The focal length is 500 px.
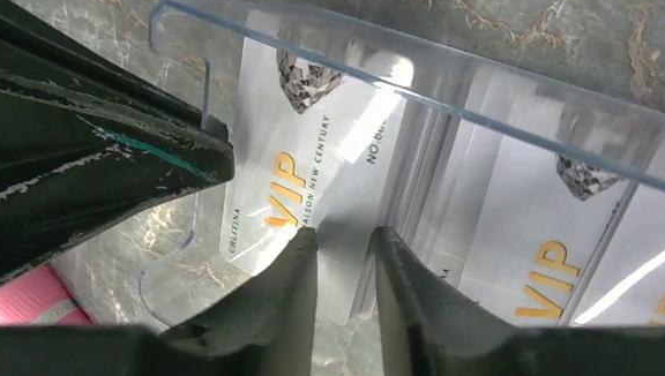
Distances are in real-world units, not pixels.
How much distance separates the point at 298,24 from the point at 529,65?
0.070 metres

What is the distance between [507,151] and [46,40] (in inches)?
4.67

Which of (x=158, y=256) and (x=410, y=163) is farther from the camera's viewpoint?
(x=158, y=256)

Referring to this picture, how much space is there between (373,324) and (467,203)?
0.073 m

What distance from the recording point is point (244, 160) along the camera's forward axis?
15.9 cm

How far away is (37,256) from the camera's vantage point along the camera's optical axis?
5.13 inches

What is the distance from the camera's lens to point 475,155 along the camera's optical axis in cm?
13.8

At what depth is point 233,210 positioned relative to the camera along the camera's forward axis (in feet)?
0.556

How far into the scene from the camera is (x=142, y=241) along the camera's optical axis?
0.257 metres

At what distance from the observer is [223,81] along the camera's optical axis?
0.197 meters

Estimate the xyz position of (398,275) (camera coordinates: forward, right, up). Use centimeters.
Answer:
(10.3, 1.4, -1.8)

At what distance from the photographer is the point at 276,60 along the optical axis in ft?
0.461

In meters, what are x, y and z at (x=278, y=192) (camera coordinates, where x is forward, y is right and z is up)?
(0.155, -0.016, -0.001)

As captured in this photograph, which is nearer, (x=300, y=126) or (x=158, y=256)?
(x=300, y=126)

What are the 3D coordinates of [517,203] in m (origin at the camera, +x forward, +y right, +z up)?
(0.136, 0.051, -0.004)

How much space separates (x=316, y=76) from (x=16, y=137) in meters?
0.074

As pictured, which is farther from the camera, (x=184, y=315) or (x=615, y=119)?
(x=184, y=315)

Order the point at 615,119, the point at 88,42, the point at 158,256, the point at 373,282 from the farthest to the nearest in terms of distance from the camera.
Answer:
the point at 158,256, the point at 88,42, the point at 373,282, the point at 615,119

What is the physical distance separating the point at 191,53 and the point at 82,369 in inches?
7.26

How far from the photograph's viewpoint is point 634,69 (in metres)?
0.123

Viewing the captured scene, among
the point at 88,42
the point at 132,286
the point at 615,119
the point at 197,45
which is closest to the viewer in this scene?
the point at 615,119

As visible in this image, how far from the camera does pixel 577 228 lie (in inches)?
5.12
